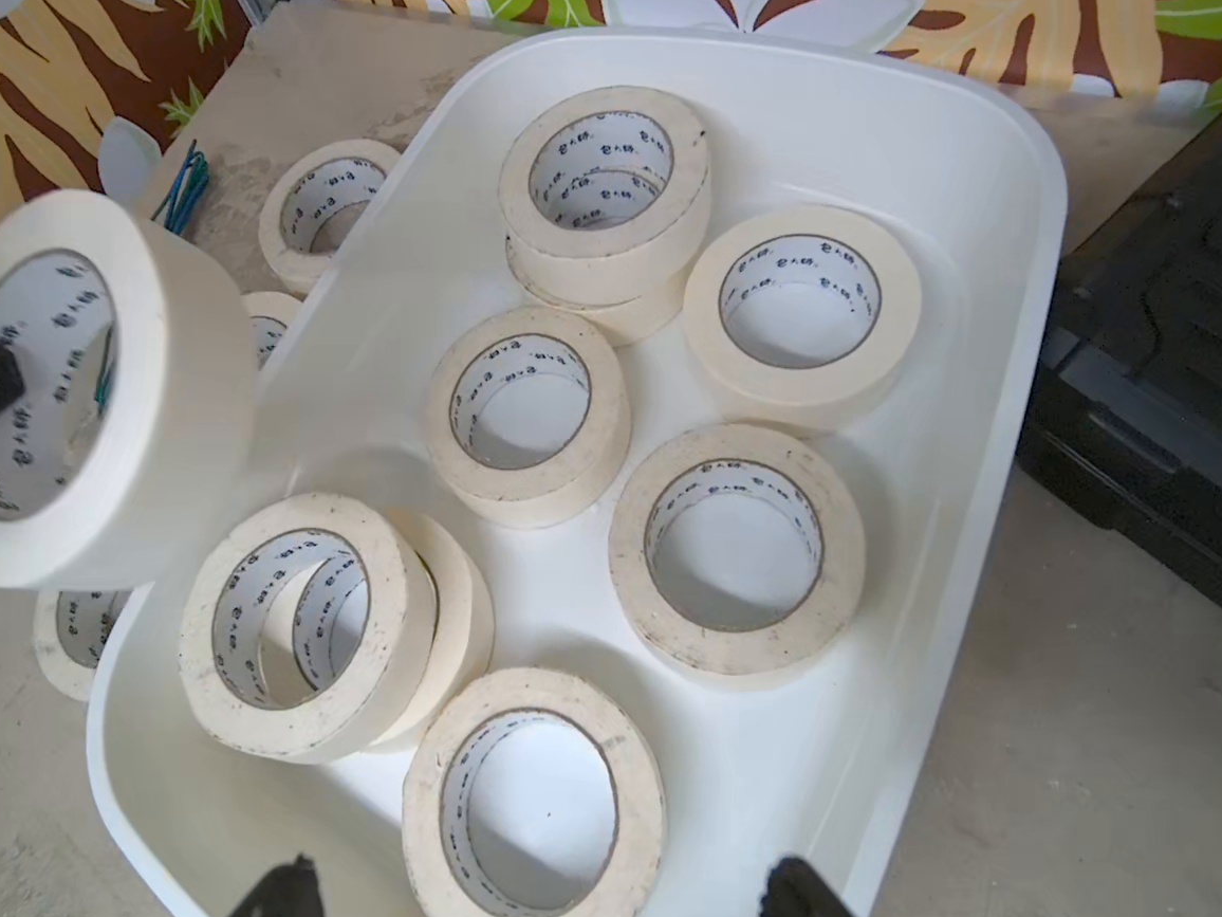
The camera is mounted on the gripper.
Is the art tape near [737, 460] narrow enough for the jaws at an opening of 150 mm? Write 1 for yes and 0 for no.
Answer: 1
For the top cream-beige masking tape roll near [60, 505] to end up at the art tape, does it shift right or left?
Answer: Right
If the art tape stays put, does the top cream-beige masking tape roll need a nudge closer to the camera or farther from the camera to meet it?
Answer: Farther
